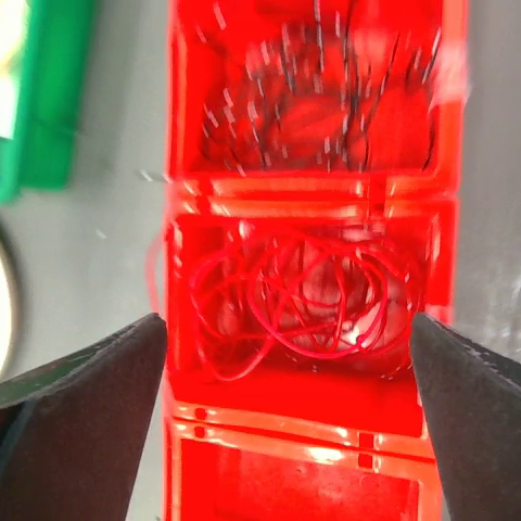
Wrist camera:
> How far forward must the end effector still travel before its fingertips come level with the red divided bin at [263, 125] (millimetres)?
175 mm forward.
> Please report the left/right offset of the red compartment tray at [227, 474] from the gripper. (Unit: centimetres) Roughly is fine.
From here, 5 cm left.
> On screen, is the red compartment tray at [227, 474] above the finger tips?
No.
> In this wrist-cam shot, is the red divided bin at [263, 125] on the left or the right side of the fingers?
Left, no doubt.
